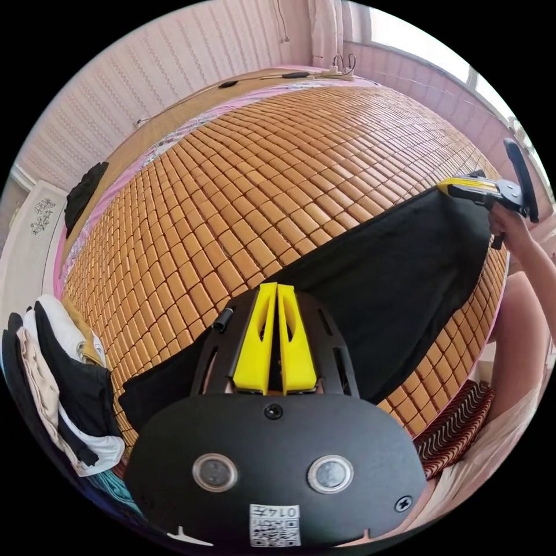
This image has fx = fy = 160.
What is the depth value of the black pants located at (399, 272)? In mm, please.
=> 185 millimetres
What's the spatial distance between the bamboo-tile mat located at (278, 174) and the black pants located at (399, 272)? In mm, please.
=> 247 millimetres
Who's farther from the camera here, the surface at (403, 234) or the bamboo-tile mat located at (278, 174)?
=> The bamboo-tile mat located at (278, 174)
Need the closer of the surface at (135, 303) and the surface at (409, 395) to the camera.
=> The surface at (409, 395)
Depth to the surface at (167, 210), please. In mm, please.
=> 259 millimetres
For the log: distance between the surface at (202, 306) and the surface at (409, 395)? In mm, please.
=> 307 millimetres
